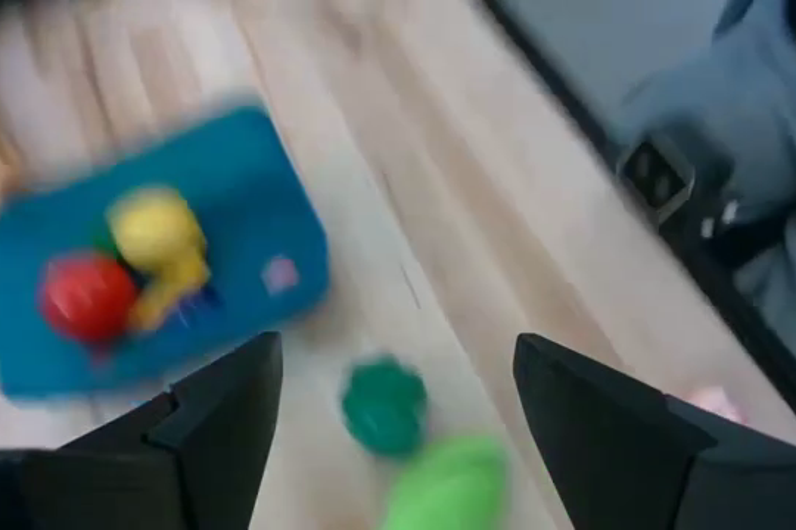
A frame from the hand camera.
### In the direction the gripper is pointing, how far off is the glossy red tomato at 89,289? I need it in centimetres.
17.1 cm

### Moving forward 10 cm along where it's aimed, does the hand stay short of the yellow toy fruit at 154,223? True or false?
true

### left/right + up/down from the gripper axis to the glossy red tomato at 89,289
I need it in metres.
left by 0.174 m, then down by 0.054 m

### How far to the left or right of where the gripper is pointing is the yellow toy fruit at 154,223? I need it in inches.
left by 5.5 in

